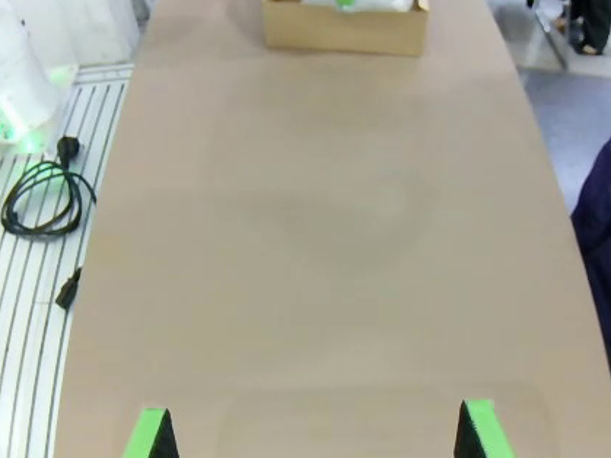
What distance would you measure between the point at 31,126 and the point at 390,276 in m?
0.714

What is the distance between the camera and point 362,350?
1.749 ft

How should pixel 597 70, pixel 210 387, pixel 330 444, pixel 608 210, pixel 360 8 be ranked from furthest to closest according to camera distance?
pixel 597 70 > pixel 360 8 > pixel 608 210 > pixel 210 387 > pixel 330 444

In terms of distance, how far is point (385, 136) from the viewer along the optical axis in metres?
0.695

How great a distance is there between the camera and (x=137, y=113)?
0.730 metres

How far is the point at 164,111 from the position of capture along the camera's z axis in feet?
2.393

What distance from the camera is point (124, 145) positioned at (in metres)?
0.697

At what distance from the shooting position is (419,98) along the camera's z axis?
2.417 ft

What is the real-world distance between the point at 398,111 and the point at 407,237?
207 mm

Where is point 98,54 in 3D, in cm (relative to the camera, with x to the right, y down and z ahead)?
(-86.2, -74.0, 204.1)

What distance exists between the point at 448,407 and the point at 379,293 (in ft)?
0.469

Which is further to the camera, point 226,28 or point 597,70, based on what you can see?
point 597,70

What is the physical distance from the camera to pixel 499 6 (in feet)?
8.187

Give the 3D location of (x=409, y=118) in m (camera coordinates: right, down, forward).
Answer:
(0.141, -0.152, 0.714)

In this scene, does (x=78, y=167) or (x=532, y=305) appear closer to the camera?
(x=532, y=305)

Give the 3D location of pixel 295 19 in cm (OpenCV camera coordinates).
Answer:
(-1.5, -30.8, 74.4)

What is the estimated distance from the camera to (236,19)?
850 millimetres

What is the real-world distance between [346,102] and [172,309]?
373 mm

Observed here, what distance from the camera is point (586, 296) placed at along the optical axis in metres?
0.561

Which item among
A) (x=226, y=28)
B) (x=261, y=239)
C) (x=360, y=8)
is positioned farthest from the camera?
(x=226, y=28)

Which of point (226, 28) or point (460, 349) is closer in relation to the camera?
point (460, 349)

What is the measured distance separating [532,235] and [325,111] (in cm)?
31.9

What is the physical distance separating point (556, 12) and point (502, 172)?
7.919 ft
